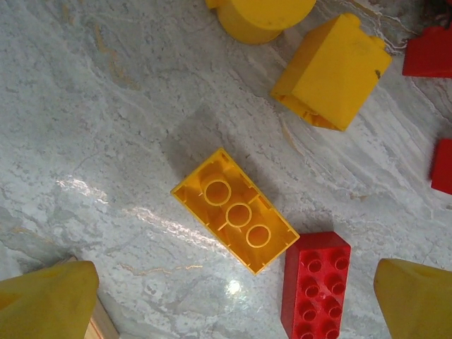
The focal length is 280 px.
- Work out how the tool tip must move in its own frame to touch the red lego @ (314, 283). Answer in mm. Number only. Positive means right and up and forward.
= [47, -54, 45]
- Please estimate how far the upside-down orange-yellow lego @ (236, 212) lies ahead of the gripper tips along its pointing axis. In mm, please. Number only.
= 49
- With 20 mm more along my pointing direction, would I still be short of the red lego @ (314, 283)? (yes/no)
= Yes.
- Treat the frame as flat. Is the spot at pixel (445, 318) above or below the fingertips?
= Below.
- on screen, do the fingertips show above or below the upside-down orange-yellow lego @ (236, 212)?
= Below.
